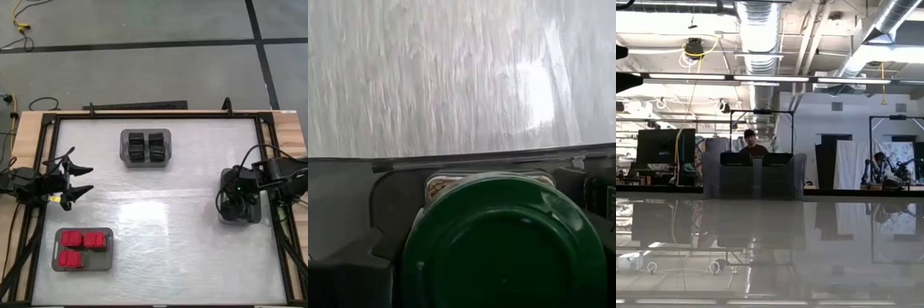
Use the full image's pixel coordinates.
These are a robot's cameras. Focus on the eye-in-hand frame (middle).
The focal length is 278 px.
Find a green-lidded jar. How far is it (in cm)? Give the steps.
Position in the image: (505, 248)
Edges: (406, 241), (600, 241)
Span in pixels = 600 - 406 = 194 px
Physical span: about 4.3 cm
Depth = focal length * physical span / span in pixels = 278 * 4.3 / 194 = 6.2 cm
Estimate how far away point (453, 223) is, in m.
0.062
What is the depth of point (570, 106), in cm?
16.7
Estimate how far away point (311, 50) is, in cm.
18.8
